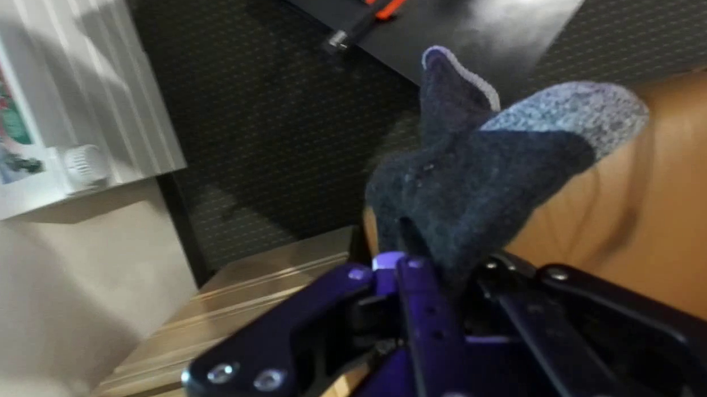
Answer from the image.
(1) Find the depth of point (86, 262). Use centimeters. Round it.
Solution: Roughly 86 cm.
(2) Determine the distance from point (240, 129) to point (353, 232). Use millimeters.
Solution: About 472 mm apart.
